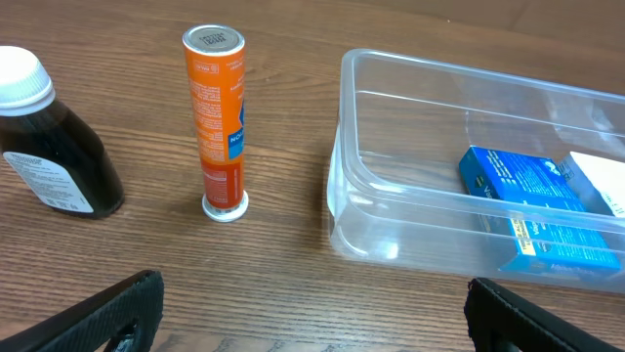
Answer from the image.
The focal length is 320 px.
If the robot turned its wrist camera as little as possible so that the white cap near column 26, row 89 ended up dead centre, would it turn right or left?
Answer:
left
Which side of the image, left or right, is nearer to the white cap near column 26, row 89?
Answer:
left
